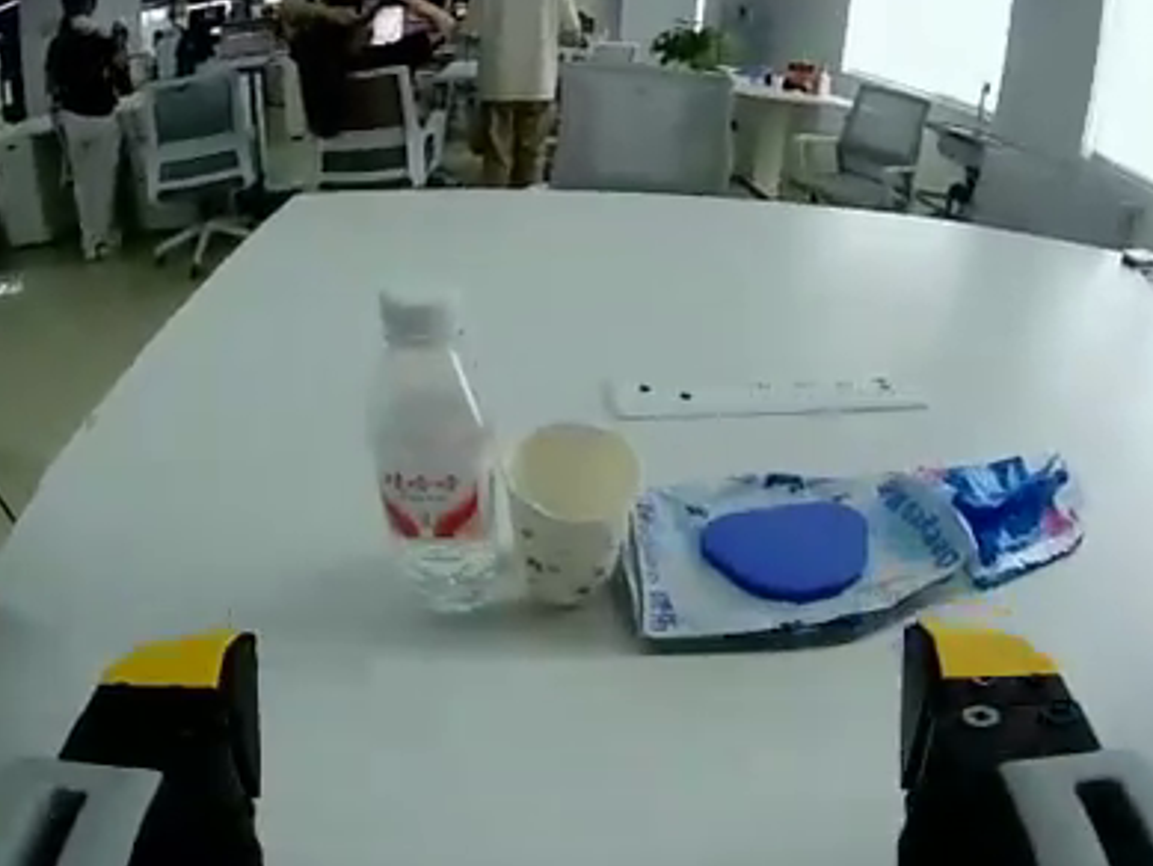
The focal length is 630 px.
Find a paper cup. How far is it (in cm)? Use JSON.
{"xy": [570, 473], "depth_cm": 30.7}
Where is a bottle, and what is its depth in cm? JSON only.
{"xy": [425, 413], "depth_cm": 24.5}
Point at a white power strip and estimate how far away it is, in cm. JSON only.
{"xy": [813, 395], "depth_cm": 50.7}
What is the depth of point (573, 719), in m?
0.258
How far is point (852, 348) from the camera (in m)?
0.586
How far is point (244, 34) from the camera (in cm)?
265.8
